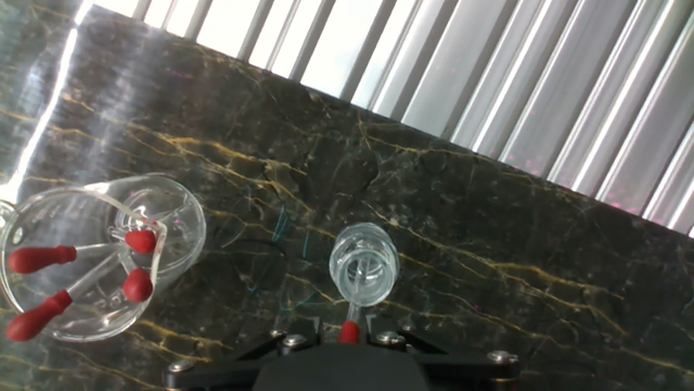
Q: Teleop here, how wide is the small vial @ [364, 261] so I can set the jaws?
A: 2.0in.
